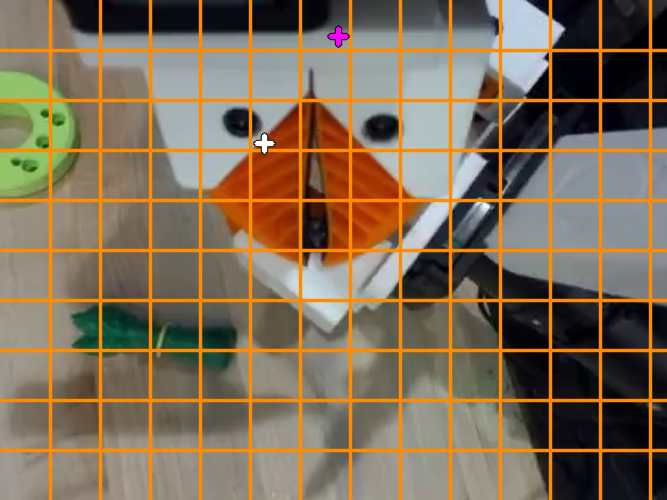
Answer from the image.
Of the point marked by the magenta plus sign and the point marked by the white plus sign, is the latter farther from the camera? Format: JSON {"estimate": true}
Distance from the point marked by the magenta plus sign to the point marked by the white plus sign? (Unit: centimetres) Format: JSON {"estimate_cm": 3.8}
